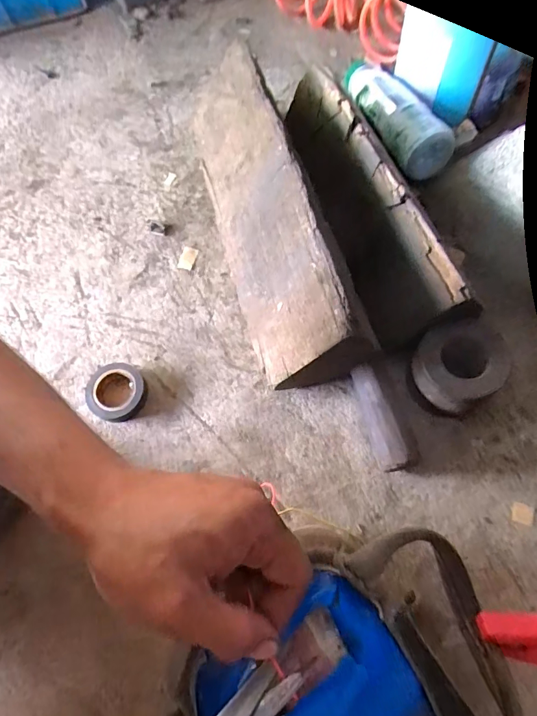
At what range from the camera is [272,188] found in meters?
0.457

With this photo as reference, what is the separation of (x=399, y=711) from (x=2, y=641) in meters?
0.342

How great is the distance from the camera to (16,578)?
1.316ft

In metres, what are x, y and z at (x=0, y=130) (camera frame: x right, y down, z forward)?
(-0.384, -0.327, 0.628)

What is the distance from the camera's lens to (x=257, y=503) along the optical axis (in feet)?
0.659

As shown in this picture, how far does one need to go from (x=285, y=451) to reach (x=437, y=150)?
406 mm

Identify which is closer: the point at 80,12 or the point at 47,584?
the point at 47,584

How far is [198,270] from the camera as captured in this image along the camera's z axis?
52.5 cm

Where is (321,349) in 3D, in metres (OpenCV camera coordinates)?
(0.046, -0.008, 0.384)

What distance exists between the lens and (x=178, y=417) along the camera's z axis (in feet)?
1.477

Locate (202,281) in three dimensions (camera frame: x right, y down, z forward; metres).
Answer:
(-0.079, -0.092, 0.520)

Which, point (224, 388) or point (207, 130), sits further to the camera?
point (207, 130)

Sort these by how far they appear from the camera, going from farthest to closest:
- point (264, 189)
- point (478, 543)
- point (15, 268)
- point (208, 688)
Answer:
point (15, 268), point (264, 189), point (478, 543), point (208, 688)

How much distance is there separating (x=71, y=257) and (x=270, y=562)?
0.470m

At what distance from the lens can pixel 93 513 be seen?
0.653 feet

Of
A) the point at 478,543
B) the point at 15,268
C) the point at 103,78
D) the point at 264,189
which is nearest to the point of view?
the point at 478,543

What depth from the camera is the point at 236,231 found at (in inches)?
19.80

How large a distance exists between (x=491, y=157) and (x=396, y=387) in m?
0.280

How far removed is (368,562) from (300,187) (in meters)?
0.331

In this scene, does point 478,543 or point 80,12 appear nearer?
point 478,543

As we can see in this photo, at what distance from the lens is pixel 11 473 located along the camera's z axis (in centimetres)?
21.7

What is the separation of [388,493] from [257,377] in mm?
172

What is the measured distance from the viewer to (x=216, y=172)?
0.547m
